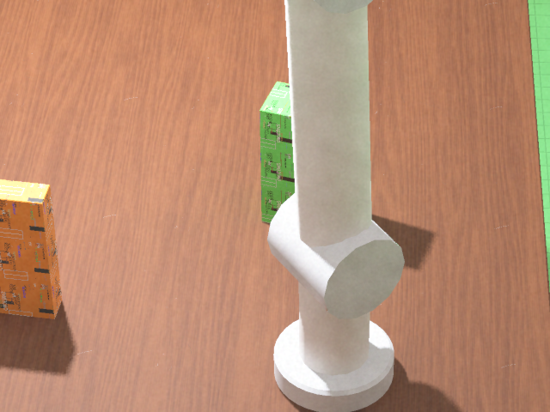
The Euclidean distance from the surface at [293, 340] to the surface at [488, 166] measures 1.4 ft.
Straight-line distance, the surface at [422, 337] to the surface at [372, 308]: 0.6 ft.
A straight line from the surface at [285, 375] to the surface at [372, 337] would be 0.4 ft long.
